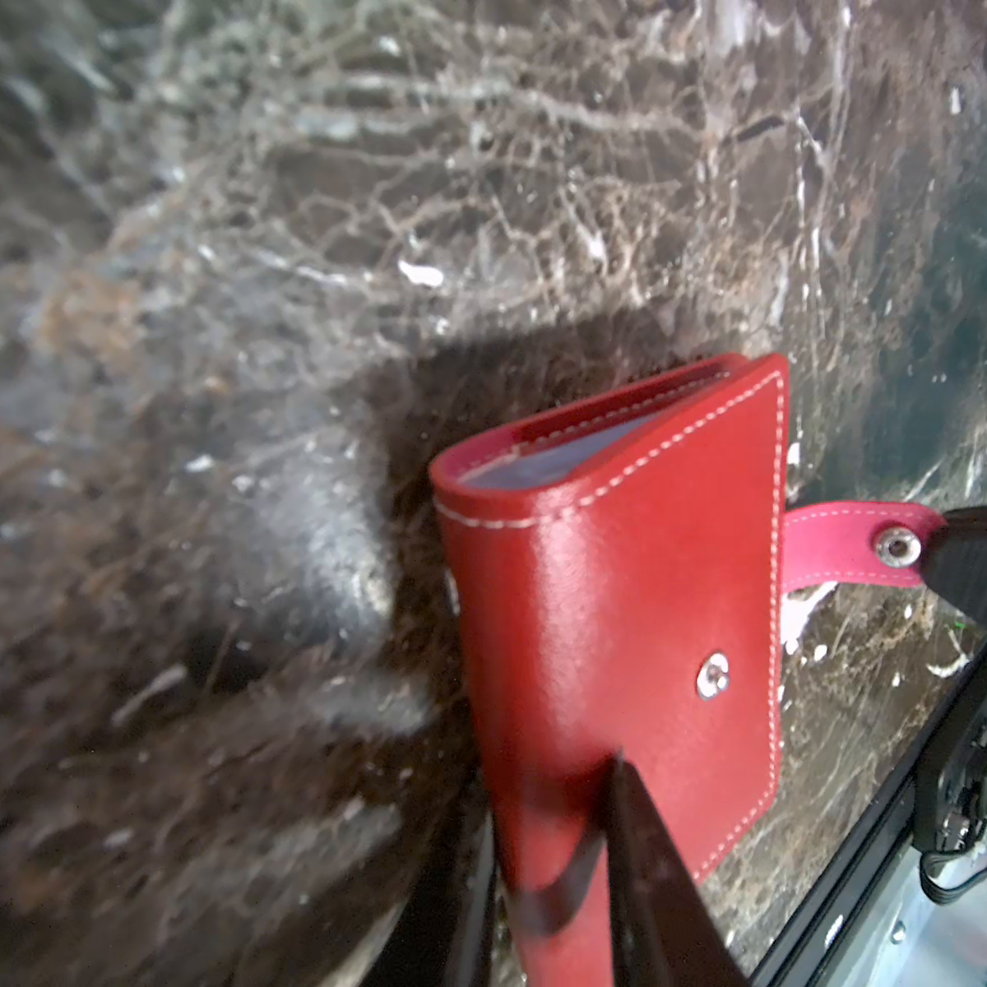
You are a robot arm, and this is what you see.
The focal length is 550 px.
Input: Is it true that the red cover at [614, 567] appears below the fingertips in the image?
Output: No
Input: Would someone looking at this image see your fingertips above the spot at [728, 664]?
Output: No
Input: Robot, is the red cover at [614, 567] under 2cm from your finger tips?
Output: No
